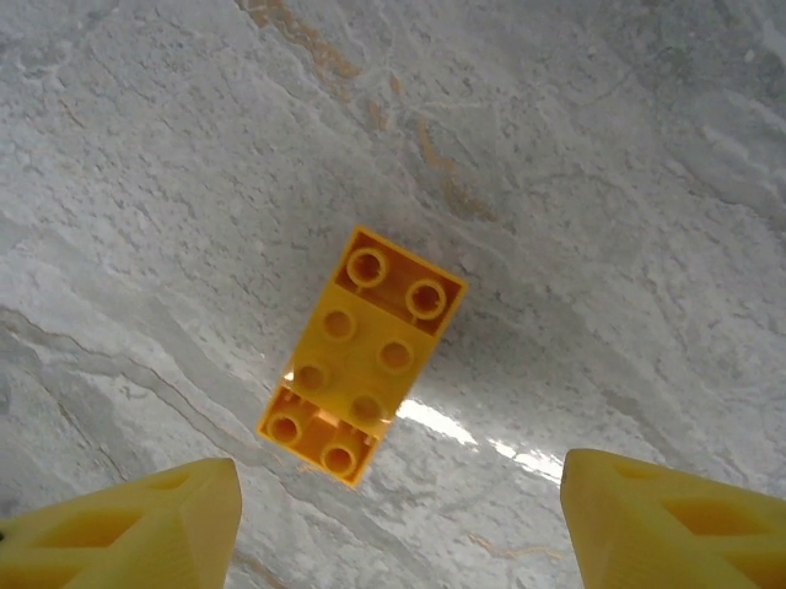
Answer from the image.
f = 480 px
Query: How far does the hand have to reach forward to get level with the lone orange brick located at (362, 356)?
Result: 3.4 centimeters in the pointing direction.
